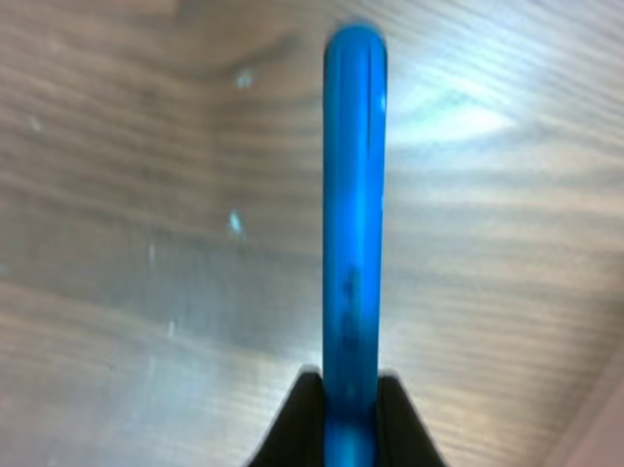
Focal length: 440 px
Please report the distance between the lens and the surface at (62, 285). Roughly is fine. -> Estimated at 0.18 m.
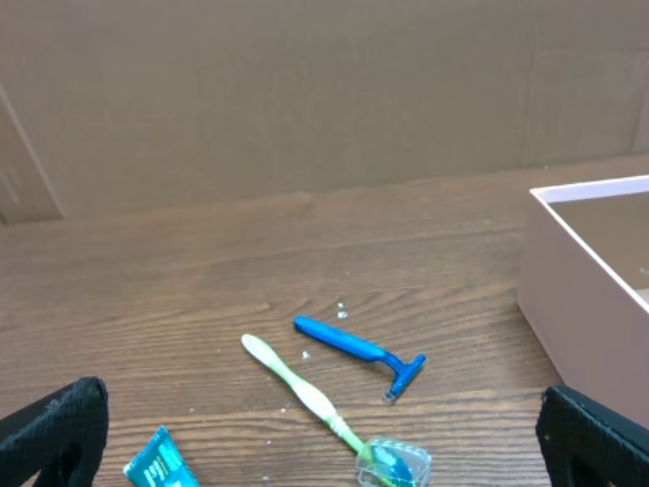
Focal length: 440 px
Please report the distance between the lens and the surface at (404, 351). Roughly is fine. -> Estimated at 0.33 m.
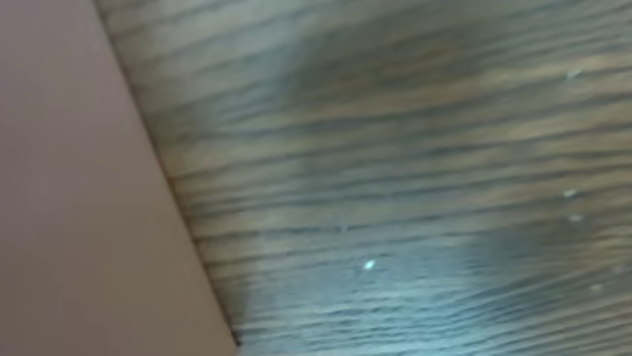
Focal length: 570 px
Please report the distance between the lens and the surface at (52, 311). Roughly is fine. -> Estimated at 0.13 m.
